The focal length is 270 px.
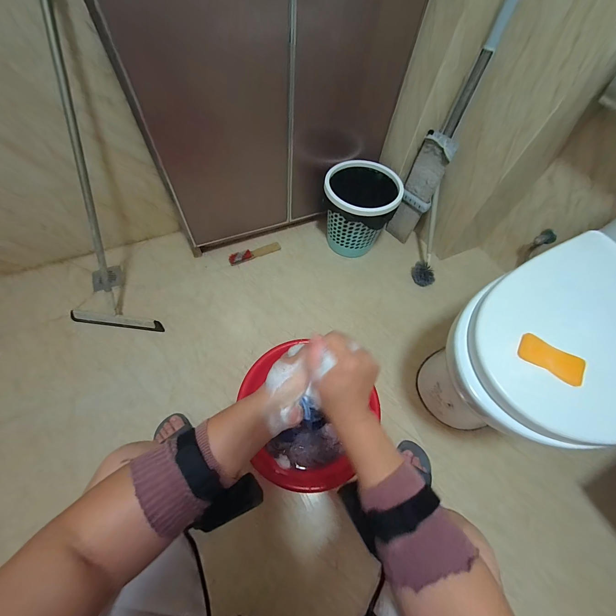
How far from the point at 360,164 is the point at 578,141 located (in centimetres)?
62.1

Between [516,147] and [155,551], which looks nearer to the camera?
[155,551]

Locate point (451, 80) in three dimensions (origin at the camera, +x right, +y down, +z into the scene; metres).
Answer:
(0.406, -0.642, 0.764)

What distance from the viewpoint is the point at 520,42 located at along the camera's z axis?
2.172 ft

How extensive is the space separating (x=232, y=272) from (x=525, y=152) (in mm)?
975

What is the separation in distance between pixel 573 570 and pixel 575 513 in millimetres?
126

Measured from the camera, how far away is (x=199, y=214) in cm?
93.3

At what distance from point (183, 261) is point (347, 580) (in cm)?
106.9

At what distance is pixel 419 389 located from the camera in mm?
846

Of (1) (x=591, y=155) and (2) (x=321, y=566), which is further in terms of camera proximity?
(1) (x=591, y=155)

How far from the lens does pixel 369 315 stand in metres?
0.996

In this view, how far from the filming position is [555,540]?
0.693 meters

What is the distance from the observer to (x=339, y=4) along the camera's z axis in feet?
3.699

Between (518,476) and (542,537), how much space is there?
5.25 inches

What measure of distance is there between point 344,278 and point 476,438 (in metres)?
0.659

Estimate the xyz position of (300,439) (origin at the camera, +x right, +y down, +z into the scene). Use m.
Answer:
(-0.020, 0.352, 0.725)

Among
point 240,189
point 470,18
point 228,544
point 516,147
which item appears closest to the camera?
point 228,544

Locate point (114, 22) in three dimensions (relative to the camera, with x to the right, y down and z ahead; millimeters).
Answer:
(-370, -545, 518)

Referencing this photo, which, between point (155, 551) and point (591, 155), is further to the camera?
point (591, 155)

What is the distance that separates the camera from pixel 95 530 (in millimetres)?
233

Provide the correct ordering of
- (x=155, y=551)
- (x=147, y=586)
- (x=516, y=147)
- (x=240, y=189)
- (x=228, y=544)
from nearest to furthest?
(x=155, y=551) < (x=147, y=586) < (x=228, y=544) < (x=516, y=147) < (x=240, y=189)

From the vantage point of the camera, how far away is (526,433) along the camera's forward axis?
460mm

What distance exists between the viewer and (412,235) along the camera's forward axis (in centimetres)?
116.3
